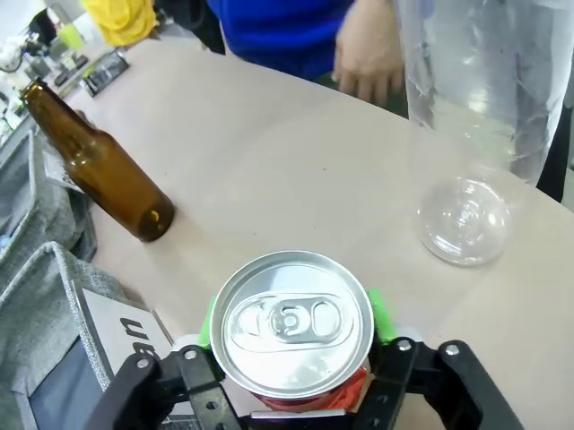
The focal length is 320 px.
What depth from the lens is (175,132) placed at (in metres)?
0.419

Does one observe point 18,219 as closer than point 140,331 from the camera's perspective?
No

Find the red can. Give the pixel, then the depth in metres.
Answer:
(291, 296), 0.101 metres

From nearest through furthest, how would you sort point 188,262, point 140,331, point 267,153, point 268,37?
point 140,331
point 188,262
point 267,153
point 268,37

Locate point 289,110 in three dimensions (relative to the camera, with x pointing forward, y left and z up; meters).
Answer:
(0.362, -0.002, 0.128)

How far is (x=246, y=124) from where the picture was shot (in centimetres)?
37.3

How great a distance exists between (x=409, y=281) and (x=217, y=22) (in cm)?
115.3

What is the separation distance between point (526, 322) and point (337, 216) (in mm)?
167

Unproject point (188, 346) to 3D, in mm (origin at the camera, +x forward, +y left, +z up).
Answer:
(104, 34, -44)

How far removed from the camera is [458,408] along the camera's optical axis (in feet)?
0.253

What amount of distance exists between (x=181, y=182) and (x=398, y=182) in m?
0.231

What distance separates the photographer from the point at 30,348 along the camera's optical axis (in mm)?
263

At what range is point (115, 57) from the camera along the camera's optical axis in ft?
2.202

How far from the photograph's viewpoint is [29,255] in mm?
274

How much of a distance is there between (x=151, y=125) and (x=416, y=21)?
0.450m

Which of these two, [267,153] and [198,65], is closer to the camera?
[267,153]

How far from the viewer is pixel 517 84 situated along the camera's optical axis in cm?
9.3

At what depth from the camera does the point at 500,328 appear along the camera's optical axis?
173 millimetres
